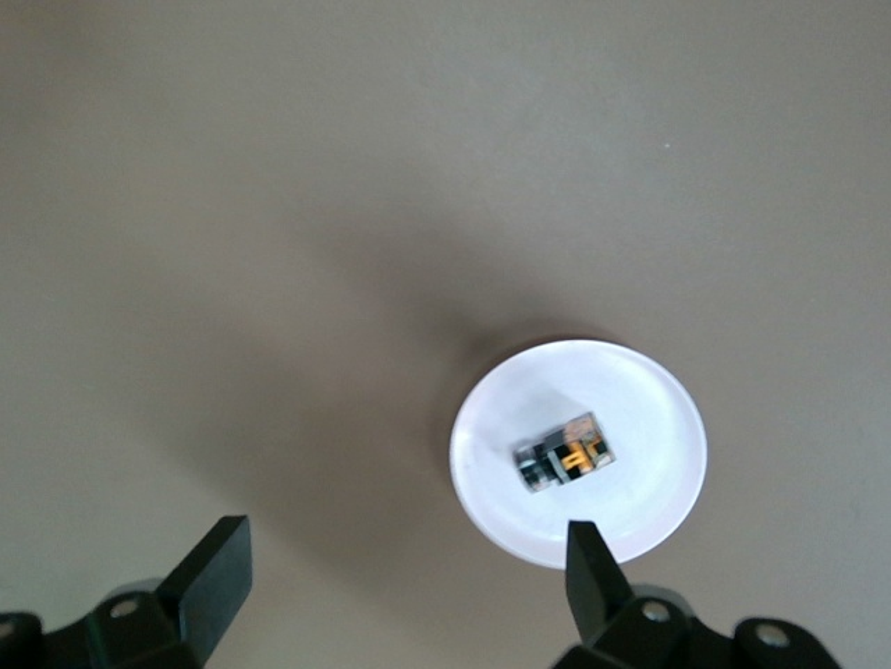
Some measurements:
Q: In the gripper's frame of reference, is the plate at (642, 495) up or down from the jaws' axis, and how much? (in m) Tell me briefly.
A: You'd move 0.092 m down.
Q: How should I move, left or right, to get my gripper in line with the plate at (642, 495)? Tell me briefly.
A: The plate at (642, 495) is positioned to the gripper's right.
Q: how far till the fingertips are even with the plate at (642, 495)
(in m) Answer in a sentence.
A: In the pointing direction, the distance still to close between the jaws and the plate at (642, 495) is 0.241 m.
